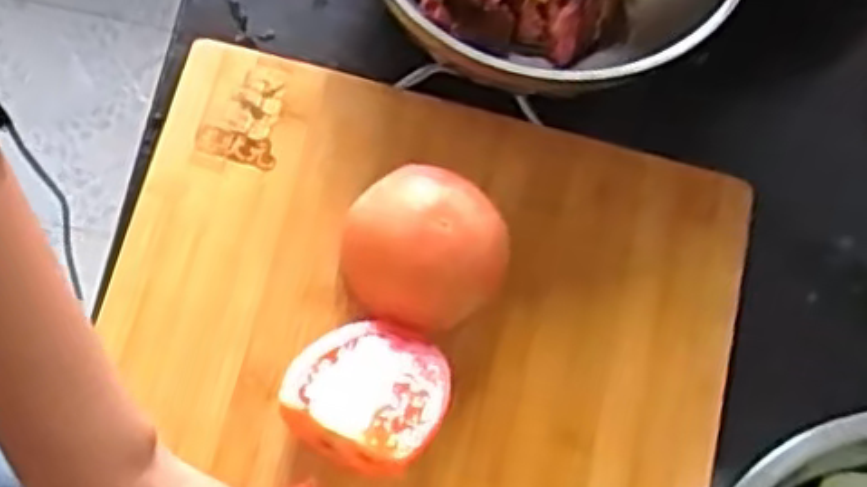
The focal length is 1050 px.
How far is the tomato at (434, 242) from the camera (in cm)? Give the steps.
Edges: (424, 164), (425, 339)
Physical size: about 8.2 cm
Size in pixels = sqrt((425 - 424)^2 + (339 - 164)^2) = 175 px
Distance = focal length * physical size / size in pixels = 1050 * 8.2 / 175 = 49.2 cm
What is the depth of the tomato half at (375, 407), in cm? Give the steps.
Edges: (290, 362), (439, 430)
Physical size: about 7.4 cm
Size in pixels = sqrt((439 - 290)^2 + (430 - 362)^2) = 164 px
Distance = focal length * physical size / size in pixels = 1050 * 7.4 / 164 = 47.4 cm
